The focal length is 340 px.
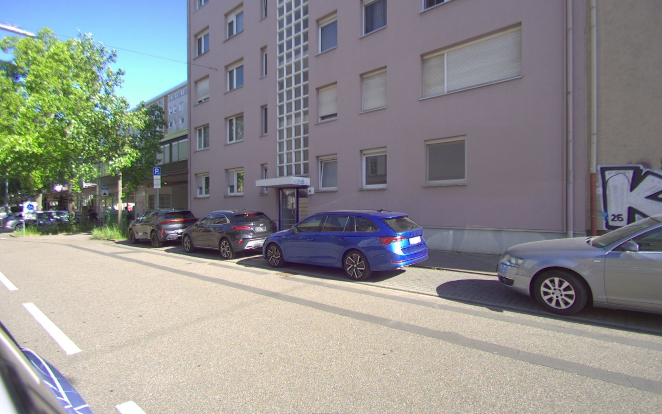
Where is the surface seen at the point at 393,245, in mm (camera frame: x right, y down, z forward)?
(1378, 770, 6959)

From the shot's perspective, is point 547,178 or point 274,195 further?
point 274,195

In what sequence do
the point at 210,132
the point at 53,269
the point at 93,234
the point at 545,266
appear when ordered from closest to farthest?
the point at 545,266, the point at 53,269, the point at 210,132, the point at 93,234

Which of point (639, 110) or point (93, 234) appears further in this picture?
point (93, 234)

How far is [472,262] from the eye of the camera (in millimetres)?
8838

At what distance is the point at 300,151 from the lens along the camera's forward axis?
1497 centimetres

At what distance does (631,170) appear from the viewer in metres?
7.73

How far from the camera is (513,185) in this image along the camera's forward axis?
9.26m

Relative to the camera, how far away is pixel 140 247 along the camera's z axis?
15167 millimetres

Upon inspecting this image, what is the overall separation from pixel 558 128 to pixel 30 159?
27002 mm

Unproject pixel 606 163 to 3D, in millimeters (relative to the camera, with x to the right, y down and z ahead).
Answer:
(6551, -966, 8039)

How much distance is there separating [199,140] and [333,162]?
36.3 ft

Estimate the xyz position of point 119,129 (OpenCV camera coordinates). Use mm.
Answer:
(-11669, -4211, 19429)

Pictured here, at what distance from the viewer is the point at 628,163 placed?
25.5ft

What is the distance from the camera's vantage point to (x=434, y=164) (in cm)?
1295

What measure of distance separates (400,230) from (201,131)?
56.1 feet

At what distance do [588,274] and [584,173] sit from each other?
4.40 metres

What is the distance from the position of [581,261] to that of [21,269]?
40.4 feet

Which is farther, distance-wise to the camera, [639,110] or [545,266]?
[639,110]

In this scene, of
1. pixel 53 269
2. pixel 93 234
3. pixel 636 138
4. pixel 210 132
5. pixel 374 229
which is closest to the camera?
pixel 374 229

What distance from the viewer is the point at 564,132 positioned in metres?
8.51

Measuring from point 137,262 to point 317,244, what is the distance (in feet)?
19.6

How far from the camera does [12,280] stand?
24.8ft
